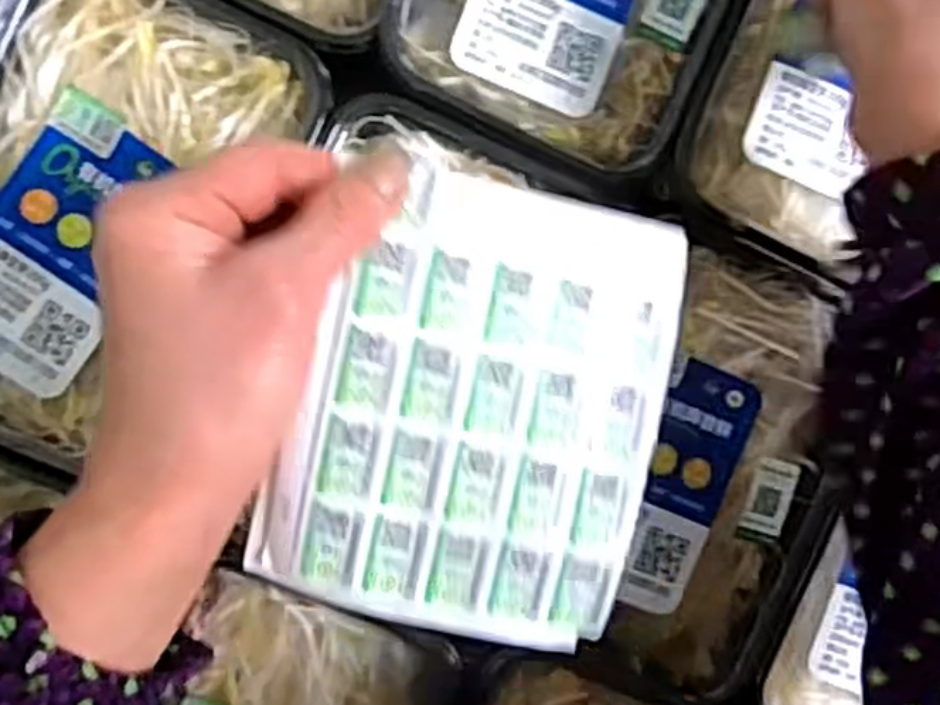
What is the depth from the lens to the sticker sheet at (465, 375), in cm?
31.2
